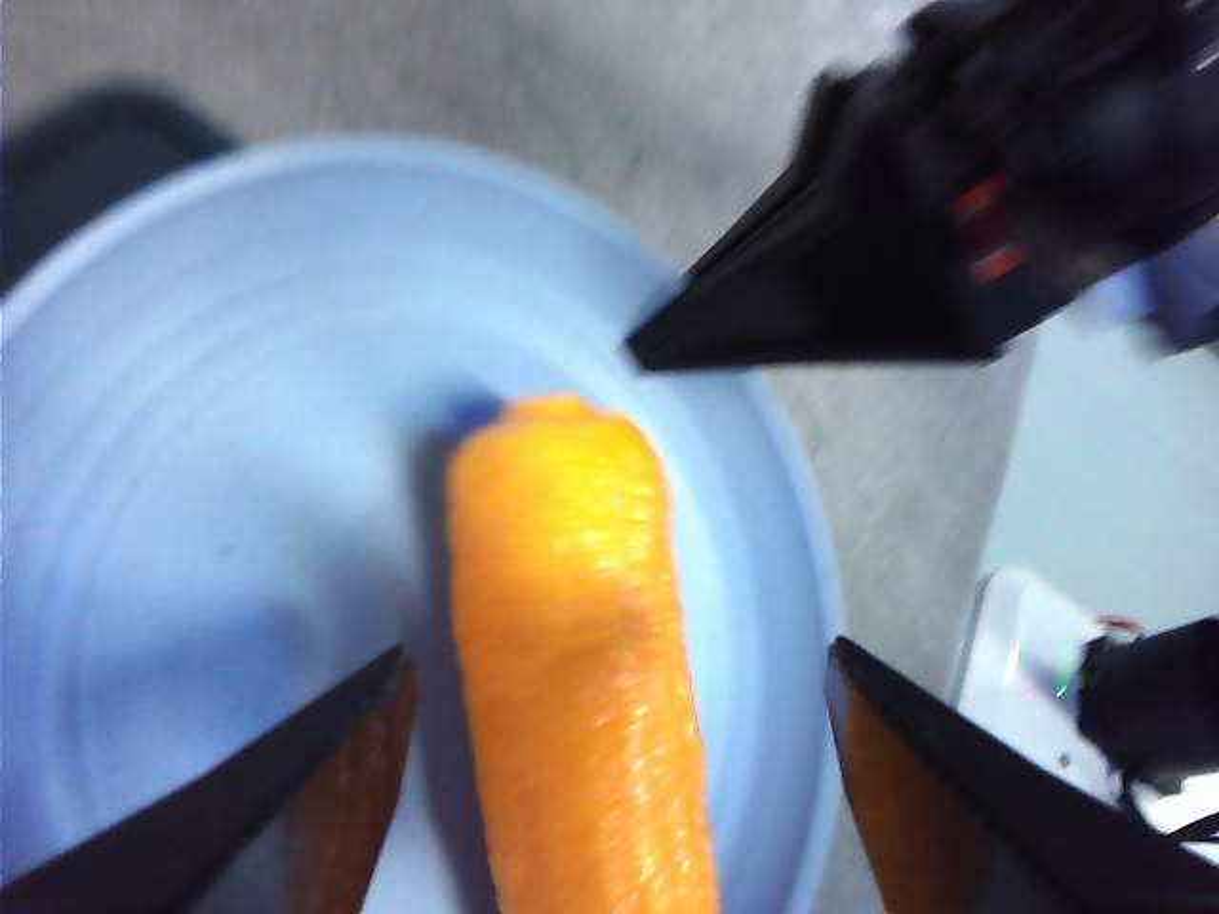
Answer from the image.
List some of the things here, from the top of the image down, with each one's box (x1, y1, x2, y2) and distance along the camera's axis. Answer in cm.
black plastic object: [0, 86, 234, 293]; 30.5 cm
black plastic object: [1078, 619, 1219, 792]; 37.3 cm

